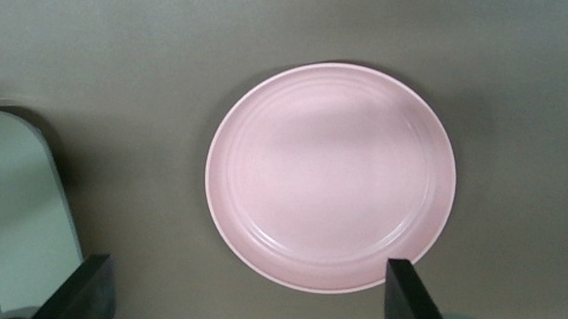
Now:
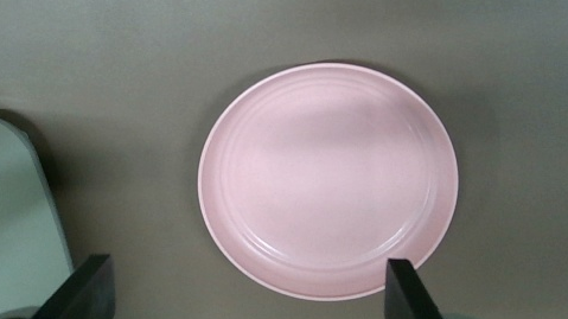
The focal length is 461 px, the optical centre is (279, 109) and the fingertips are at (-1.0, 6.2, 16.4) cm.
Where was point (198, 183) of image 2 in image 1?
[205, 179]
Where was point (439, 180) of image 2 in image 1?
[437, 178]
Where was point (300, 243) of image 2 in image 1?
[303, 238]
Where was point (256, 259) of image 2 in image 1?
[261, 253]
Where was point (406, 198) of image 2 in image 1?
[405, 195]
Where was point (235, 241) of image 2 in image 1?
[241, 235]
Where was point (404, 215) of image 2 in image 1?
[404, 211]
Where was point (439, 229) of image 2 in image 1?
[437, 225]
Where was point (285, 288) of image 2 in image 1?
[289, 281]
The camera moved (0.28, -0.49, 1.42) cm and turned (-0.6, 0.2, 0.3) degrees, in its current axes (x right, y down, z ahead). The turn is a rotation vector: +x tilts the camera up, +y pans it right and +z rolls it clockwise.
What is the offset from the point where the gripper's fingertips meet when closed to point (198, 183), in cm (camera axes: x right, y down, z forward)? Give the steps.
Same point in image 1: (205, 179)
Lens distortion: small
Corrected for the turn = (205, 179) rotated by (0.6, -0.2, -0.3) degrees = (204, 174)
Disparity in y = 174 - 183 = -9 px, too small to triangulate
Depth: about 38.4 cm
Right of the camera = (x - centre x) * depth / focal length = (198 - 279) * 38.4 / 461 = -6.7 cm
Down from the camera = (y - centre y) * depth / focal length = (183 - 109) * 38.4 / 461 = 6.2 cm
From the fingertips = (right, down, depth) - fingertips = (-6.7, 6.2, 38.4) - (-1.0, 6.2, 16.4) = (-5.7, 0.0, 22.0) cm
If I closed now, would that point be between the fingertips? no
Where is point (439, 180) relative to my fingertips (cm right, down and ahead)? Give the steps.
Same point in image 1: (437, 178)
Lens distortion: small
Corrected for the turn = (437, 178) rotated by (0.6, -0.2, -0.3) degrees = (435, 172)
Disparity in y = 172 - 180 = -8 px, too small to triangulate
Depth: about 35.9 cm
Right of the camera = (x - centre x) * depth / focal length = (439 - 279) * 35.9 / 461 = 12.5 cm
Down from the camera = (y - centre y) * depth / focal length = (180 - 109) * 35.9 / 461 = 5.5 cm
From the fingertips = (right, down, depth) - fingertips = (12.5, 5.5, 35.9) - (-1.0, 6.2, 16.4) = (13.5, -0.7, 19.5) cm
If I closed now, would that point be between the fingertips? no
